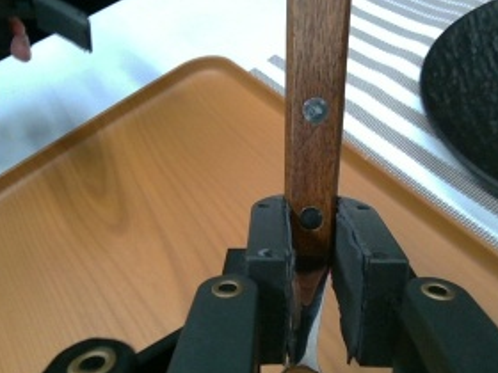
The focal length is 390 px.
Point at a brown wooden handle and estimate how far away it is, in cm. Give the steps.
Location: (322, 111)
Edge pixels: (287, 122), (342, 125)
Size in pixels = sqrt((342 - 287)^2 + (125 - 122)^2) = 55 px
Real size: about 1.2 cm
Depth = focal length * real size / size in pixels = 390 * 1.2 / 55 = 8.5 cm
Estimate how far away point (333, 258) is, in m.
0.094
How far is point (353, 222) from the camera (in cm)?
8.6
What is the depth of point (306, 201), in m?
0.088
